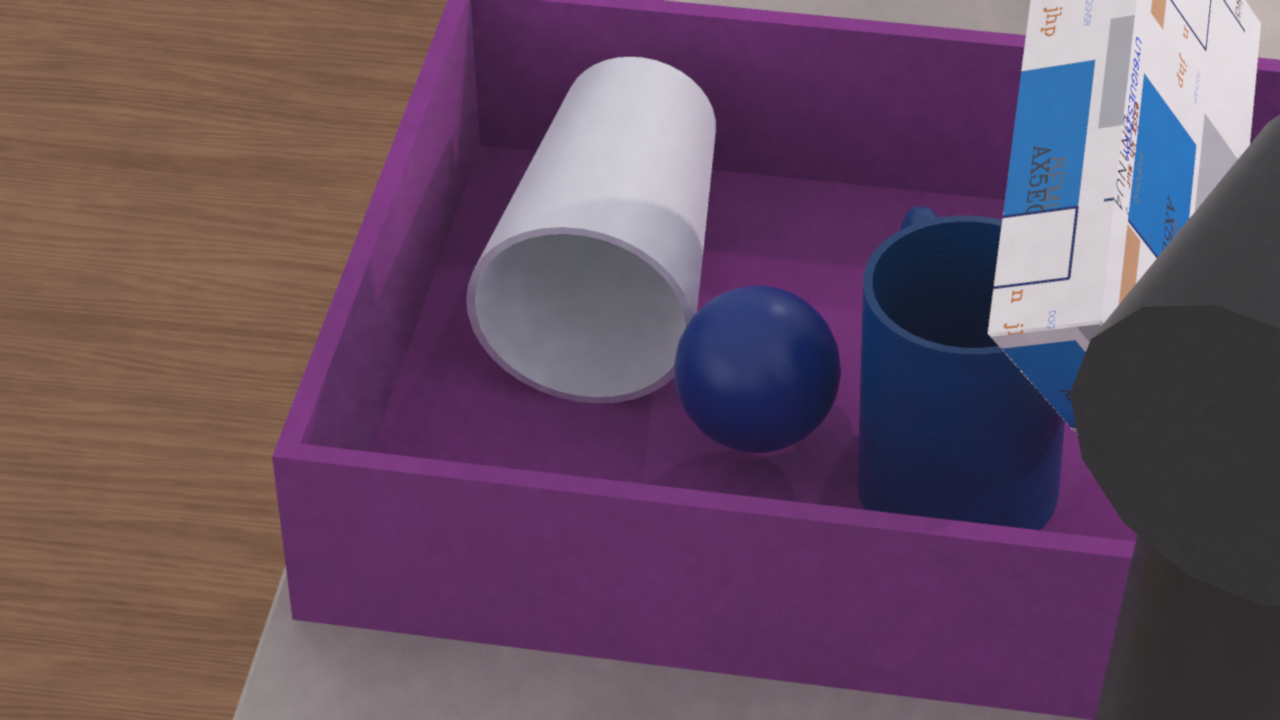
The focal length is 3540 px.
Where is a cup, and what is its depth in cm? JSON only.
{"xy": [619, 192], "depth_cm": 121.4}
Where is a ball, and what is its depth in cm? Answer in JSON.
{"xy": [757, 369], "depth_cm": 117.4}
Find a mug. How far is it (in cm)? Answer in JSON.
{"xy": [948, 398], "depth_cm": 114.0}
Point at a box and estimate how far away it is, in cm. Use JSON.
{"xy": [1111, 162], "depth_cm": 109.1}
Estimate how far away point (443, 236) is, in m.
1.309
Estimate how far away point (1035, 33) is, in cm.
113.1
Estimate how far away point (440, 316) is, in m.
1.284
